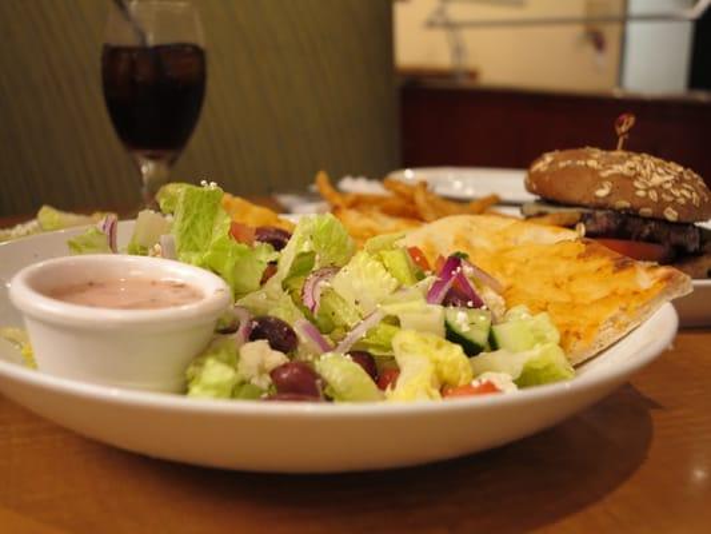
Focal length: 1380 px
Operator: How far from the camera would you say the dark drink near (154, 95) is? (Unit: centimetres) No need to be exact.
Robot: Its depth is about 89cm.
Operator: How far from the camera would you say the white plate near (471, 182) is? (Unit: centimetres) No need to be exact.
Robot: Its depth is about 105cm.
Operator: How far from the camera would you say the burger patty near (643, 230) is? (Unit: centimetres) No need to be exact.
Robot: Its depth is about 77cm.
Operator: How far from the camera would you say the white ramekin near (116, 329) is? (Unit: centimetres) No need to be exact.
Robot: Its depth is about 54cm.
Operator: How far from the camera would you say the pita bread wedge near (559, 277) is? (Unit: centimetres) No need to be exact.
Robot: Its depth is about 66cm.
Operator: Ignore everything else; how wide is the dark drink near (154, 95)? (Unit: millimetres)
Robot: Looks like 72mm.
